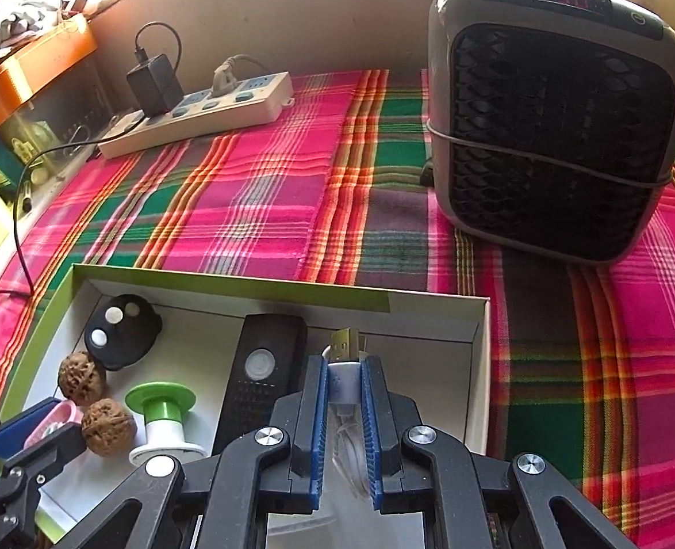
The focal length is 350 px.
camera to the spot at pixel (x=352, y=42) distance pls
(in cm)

36.7 cm.

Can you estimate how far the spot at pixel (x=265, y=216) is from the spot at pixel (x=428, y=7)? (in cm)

31.7 cm.

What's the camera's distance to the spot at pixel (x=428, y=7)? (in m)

0.309 m.

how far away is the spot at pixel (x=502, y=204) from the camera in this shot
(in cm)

14.6 cm.

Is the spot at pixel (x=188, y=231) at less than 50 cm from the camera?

Yes.

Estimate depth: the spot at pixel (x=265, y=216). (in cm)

22.3 cm.

